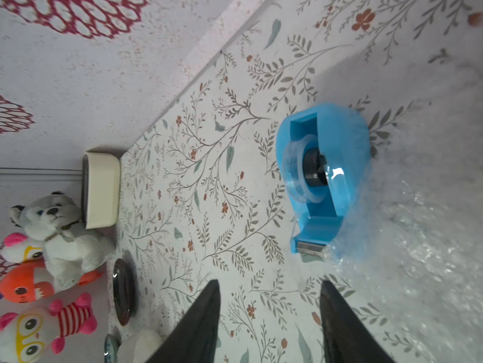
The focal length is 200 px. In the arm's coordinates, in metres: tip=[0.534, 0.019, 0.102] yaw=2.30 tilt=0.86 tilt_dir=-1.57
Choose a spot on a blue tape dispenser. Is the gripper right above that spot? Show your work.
Blue tape dispenser: pixel (323, 142)
Going straight down, the gripper lands at: (341, 253)
Offset right in the picture ~ 0.008 m, after correcting for the viewing angle (in raw pixels, the point is left of the landing spot)
Offset up in the picture ~ 0.072 m
Picture right, in the arm's axes = (cos(yaw), sin(yaw)) = (cos(2.30), sin(2.30)) = (-0.666, 0.746)
Picture up, in the arm's axes = (-sin(yaw), cos(yaw)) = (-0.746, -0.666)
Move = offset right * picture right + offset up * picture up = 0.008 * (-0.666, 0.746) + 0.072 * (-0.746, -0.666) = (-0.059, -0.042) m
Target = tip + move = (0.534, 0.019) + (-0.059, -0.042) = (0.475, -0.023) m
Length of the move = sqrt((-0.059)**2 + (-0.042)**2) = 0.072 m
Lined up (within 0.02 m)? 0.072 >= 0.02, so no
